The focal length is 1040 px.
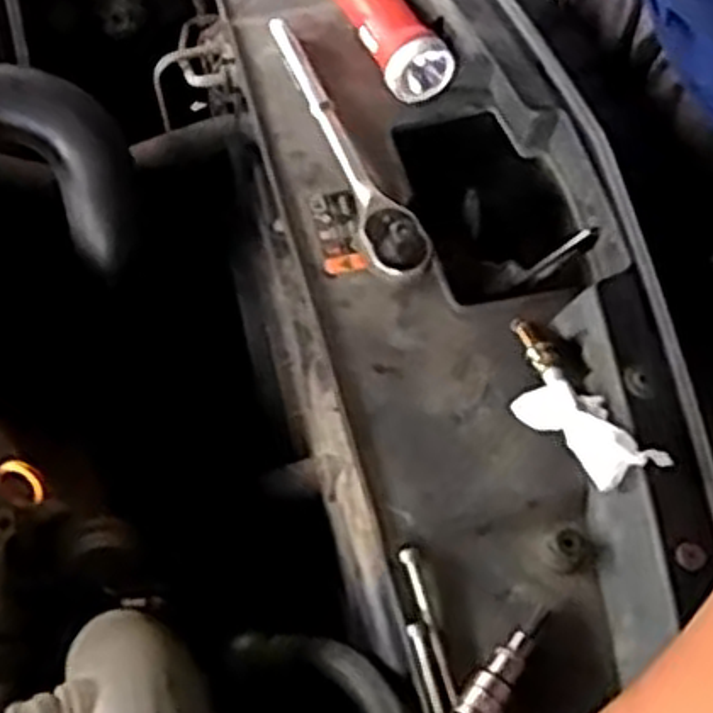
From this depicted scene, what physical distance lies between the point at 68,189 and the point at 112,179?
32mm

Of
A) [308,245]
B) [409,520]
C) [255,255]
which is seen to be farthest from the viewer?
[255,255]

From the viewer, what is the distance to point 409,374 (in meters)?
0.585

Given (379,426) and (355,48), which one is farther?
(355,48)

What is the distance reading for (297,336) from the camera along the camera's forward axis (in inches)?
29.30

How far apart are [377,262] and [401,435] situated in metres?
0.098

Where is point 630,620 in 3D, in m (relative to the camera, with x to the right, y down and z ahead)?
(0.131, 0.126, 0.517)

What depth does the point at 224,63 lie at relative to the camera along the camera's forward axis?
2.765ft

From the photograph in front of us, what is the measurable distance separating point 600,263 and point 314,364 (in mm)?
218

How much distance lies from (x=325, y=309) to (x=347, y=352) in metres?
0.030

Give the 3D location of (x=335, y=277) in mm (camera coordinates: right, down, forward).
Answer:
(-13, -47, 608)

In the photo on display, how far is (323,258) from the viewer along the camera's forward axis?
615 millimetres

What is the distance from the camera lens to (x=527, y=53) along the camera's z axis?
642mm

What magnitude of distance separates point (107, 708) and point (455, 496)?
0.657ft

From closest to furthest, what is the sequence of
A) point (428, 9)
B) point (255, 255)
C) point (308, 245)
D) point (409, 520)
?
point (409, 520) < point (308, 245) < point (428, 9) < point (255, 255)

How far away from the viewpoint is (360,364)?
1.914 feet

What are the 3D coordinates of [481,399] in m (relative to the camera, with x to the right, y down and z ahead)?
(0.068, 0.023, 0.578)

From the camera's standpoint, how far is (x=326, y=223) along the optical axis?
2.050 ft

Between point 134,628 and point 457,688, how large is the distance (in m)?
0.169

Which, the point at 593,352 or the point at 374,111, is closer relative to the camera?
the point at 593,352

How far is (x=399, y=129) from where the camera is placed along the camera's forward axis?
26.17 inches

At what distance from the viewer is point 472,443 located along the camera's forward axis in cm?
56.6

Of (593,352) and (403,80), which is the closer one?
(593,352)
